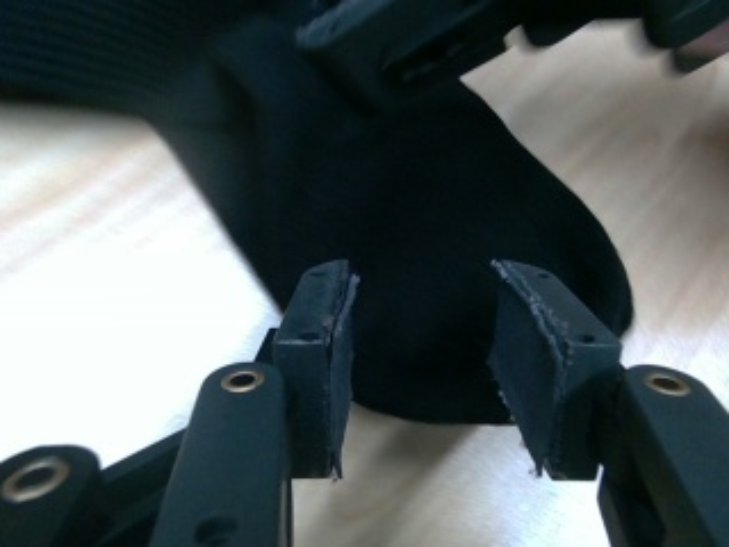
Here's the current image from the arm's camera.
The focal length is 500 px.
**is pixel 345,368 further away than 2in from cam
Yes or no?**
Yes

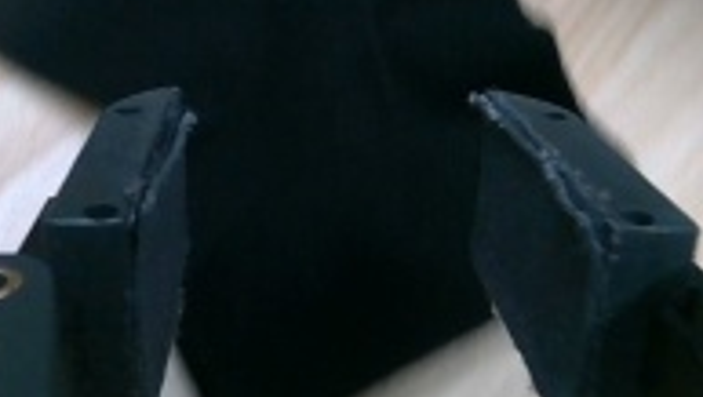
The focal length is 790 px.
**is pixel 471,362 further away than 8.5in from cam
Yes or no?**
No

